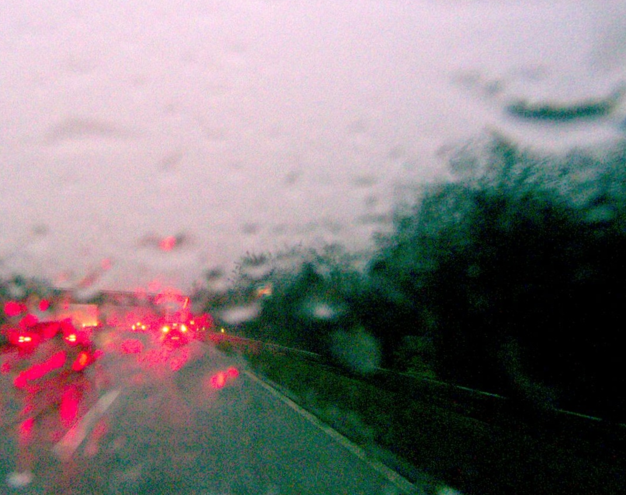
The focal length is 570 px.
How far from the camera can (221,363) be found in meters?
21.3

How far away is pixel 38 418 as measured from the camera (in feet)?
43.6

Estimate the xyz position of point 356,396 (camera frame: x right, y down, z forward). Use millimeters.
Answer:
(781, 2757, 10894)

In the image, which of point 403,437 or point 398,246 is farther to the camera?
point 398,246

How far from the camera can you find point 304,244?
2228 centimetres

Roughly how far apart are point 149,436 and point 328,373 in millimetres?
8975

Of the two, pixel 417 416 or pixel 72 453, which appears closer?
pixel 72 453

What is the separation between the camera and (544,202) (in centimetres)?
2270

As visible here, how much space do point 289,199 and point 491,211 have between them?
6.84 m

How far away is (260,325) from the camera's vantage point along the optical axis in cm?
2193

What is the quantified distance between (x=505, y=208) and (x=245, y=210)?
29.0ft

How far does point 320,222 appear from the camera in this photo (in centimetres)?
2235

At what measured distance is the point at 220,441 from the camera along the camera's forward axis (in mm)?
6892

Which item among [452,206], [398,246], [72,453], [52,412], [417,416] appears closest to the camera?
[72,453]

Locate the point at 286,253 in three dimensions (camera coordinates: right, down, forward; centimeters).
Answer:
(-109, 22, 2214)

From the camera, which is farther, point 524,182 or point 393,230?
point 393,230

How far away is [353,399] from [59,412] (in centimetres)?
794

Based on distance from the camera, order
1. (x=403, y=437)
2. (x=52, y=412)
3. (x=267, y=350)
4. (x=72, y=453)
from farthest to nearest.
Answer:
(x=267, y=350)
(x=52, y=412)
(x=403, y=437)
(x=72, y=453)

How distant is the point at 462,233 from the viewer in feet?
75.1

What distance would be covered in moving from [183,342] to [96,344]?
66.9 feet

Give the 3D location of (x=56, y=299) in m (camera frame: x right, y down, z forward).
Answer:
(-6.69, 1.27, 13.83)

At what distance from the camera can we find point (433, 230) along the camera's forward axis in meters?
32.2

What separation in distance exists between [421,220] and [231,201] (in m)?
12.4
